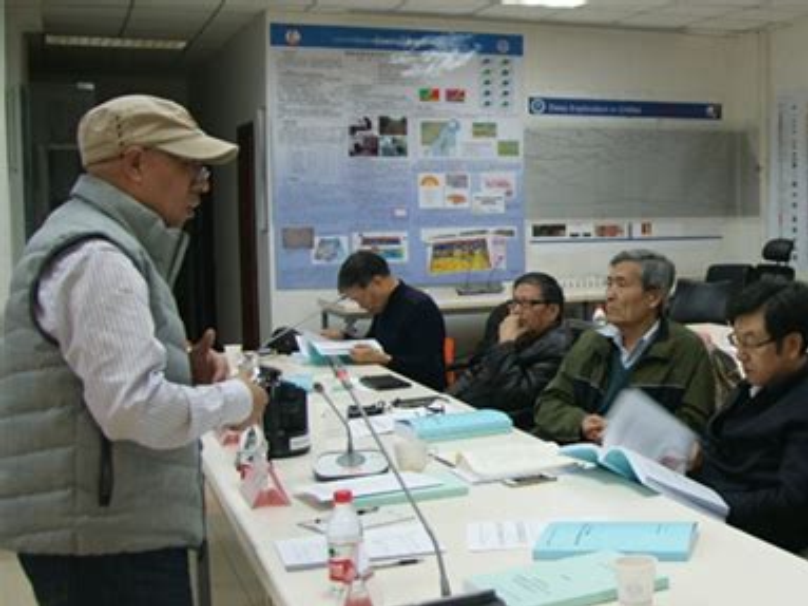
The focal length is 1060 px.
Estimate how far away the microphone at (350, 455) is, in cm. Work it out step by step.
Opposite edges: (318, 381), (318, 481)
Real size across the view ≈ 25.7 cm
Size in pixels = 481 - 381 = 100 px
Depth = focal length · real size / size in pixels = 1060 · 25.7 / 100 = 272.4 cm
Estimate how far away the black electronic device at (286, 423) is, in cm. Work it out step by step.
Opposite edges: (283, 378), (287, 457)
Real size across the view ≈ 22.1 cm
Size in pixels = √((287 - 283)² + (457 - 378)²) = 79 px
Depth = focal length · real size / size in pixels = 1060 · 22.1 / 79 = 296.5 cm
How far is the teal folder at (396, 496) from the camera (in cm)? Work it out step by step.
Opposite edges: (355, 501), (466, 483)
Real size across the view ≈ 26.7 cm
Size in pixels = √((466 - 355)² + (501 - 483)²) = 112 px
Depth = focal length · real size / size in pixels = 1060 · 26.7 / 112 = 252.7 cm
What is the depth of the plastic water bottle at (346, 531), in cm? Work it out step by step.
Opposite edges: (341, 489), (346, 583)
Real size across the view ≈ 16.4 cm
Size in pixels = √((346 - 341)² + (583 - 489)²) = 94 px
Depth = focal length · real size / size in pixels = 1060 · 16.4 / 94 = 184.9 cm
